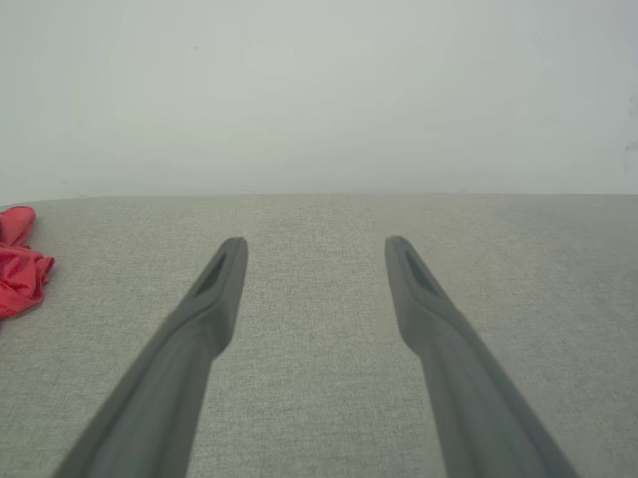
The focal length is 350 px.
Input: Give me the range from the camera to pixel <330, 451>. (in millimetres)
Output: 197 millimetres.
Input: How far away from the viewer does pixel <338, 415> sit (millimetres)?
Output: 213 millimetres.
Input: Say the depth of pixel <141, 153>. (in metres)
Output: 0.62 metres.
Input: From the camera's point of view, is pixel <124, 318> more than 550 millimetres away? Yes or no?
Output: No.
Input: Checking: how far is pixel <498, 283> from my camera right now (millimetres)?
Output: 308 millimetres.
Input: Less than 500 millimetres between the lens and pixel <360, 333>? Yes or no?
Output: Yes.
